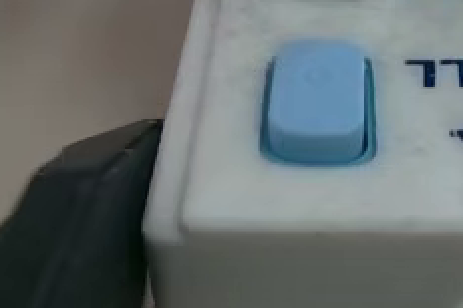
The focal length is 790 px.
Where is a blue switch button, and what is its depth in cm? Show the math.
Position in the image: (318, 106)
Edge pixels: (265, 102), (370, 102)
Span in the image = 370 - 265 = 105 px
Real span ≈ 1.2 cm
Depth = focal length × real span / span in the image = 790 × 1.2 / 105 = 9.0 cm
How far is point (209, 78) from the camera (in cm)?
10.2
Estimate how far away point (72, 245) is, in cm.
7.3
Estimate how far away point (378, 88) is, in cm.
10.0
